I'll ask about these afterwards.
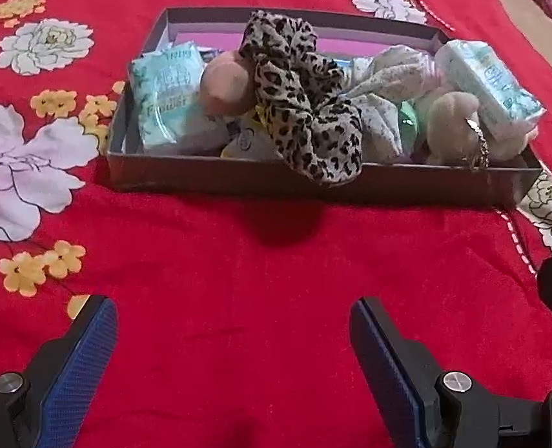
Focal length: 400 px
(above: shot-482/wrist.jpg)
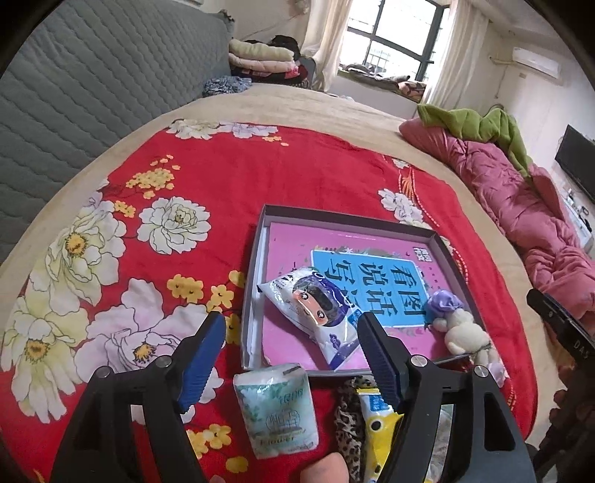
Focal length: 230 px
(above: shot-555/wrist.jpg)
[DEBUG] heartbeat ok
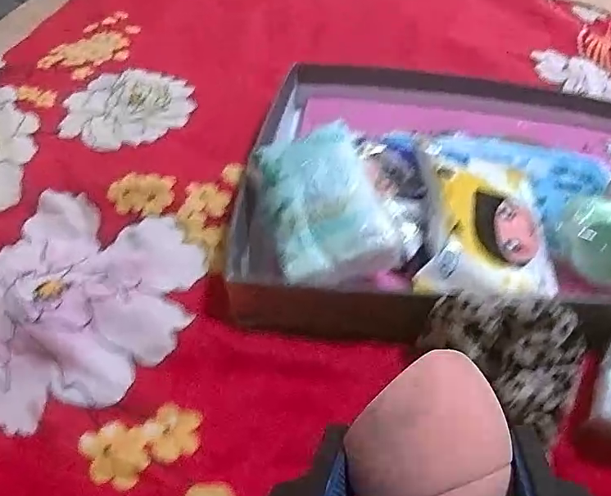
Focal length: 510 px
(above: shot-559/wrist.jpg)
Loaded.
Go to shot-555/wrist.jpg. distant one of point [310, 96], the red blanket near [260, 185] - point [310, 96]
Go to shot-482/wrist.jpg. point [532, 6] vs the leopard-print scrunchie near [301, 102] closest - the leopard-print scrunchie near [301, 102]
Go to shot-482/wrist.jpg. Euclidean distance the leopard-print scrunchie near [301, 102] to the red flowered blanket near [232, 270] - 0.098 metres
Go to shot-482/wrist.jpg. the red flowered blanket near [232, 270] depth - 0.215 metres
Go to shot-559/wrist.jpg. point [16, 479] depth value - 0.171 metres
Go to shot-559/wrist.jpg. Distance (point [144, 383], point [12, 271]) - 0.124 metres
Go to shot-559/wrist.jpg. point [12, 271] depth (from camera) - 0.253 metres
